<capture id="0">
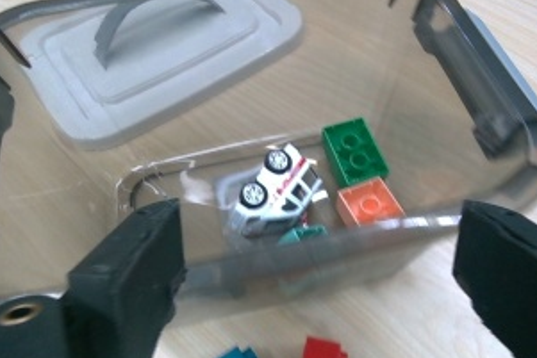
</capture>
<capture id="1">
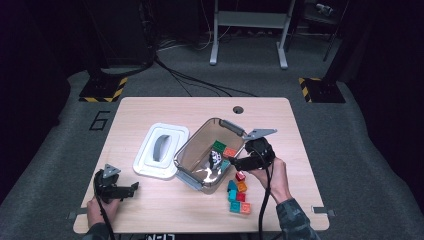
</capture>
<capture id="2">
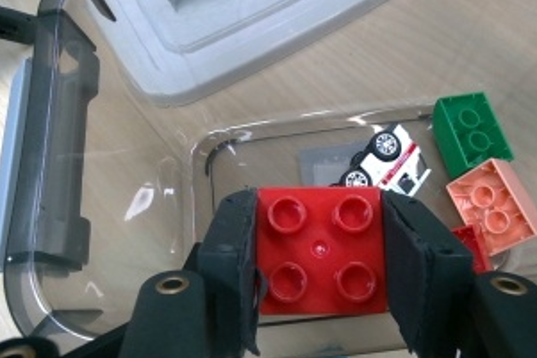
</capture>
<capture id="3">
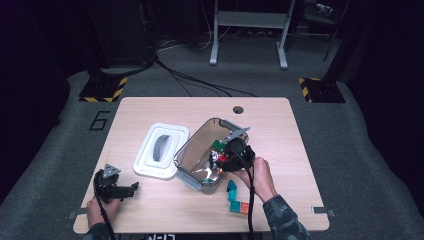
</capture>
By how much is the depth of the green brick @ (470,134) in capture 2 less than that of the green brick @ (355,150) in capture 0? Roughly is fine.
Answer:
43mm
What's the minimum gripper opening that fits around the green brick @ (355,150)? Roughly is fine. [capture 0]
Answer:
around 35mm
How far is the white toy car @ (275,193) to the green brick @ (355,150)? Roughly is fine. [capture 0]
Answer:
around 74mm
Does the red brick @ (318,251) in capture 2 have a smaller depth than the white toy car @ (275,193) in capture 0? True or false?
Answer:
true
